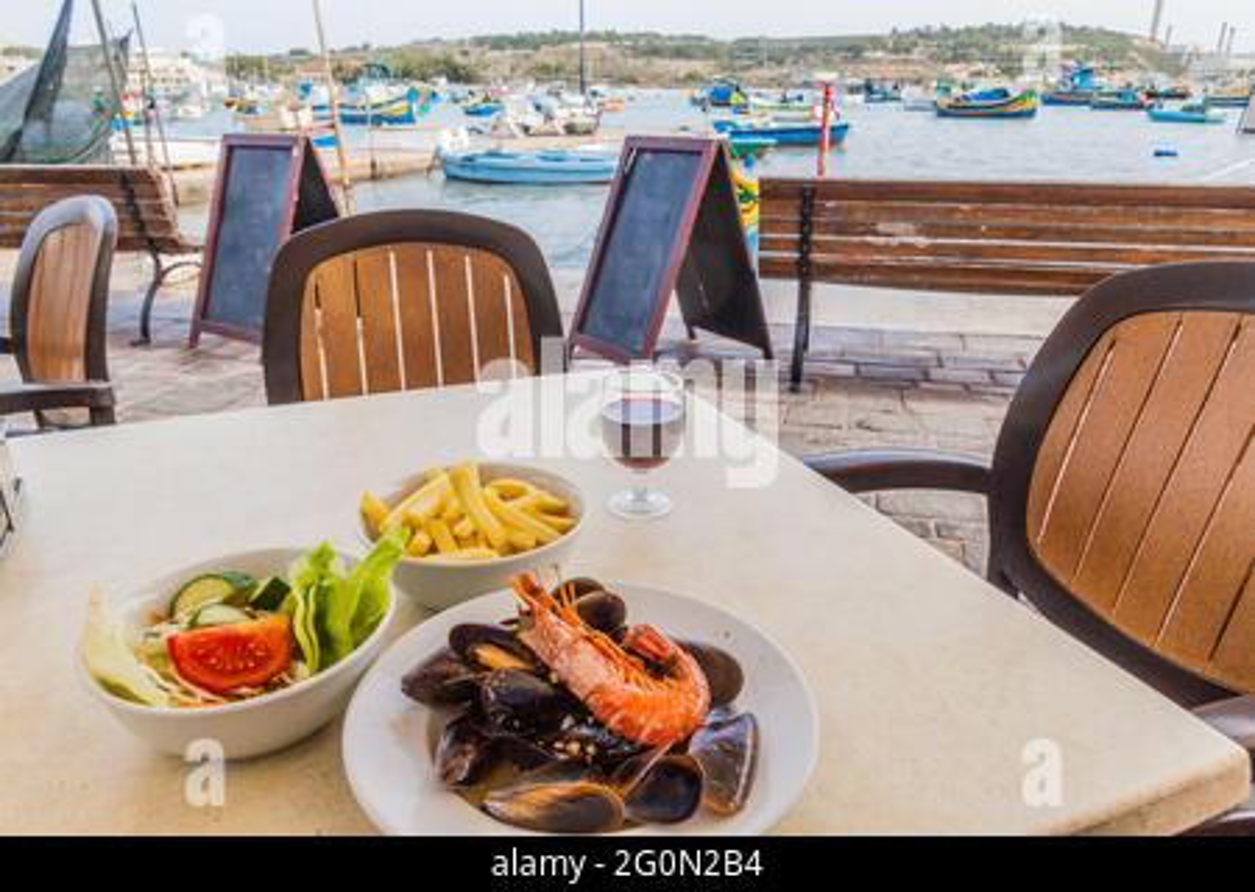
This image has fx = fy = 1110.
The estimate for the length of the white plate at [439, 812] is 258 mm.
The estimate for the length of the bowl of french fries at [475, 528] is 152 mm.
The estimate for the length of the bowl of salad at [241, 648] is 180 mm.
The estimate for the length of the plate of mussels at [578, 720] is 254 mm.
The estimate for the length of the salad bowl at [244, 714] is 159 mm.
